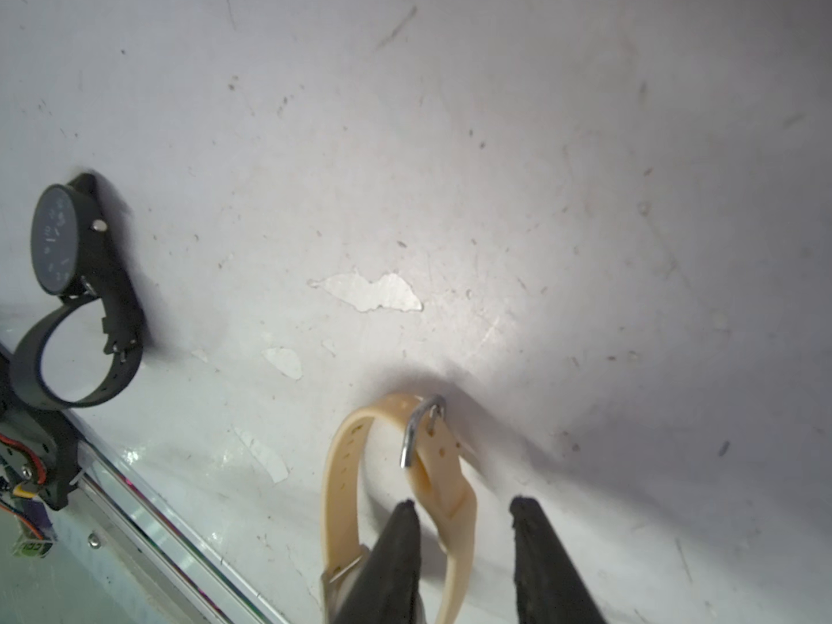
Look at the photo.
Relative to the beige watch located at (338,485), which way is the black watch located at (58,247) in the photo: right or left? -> left
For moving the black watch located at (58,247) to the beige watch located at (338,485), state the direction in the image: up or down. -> down
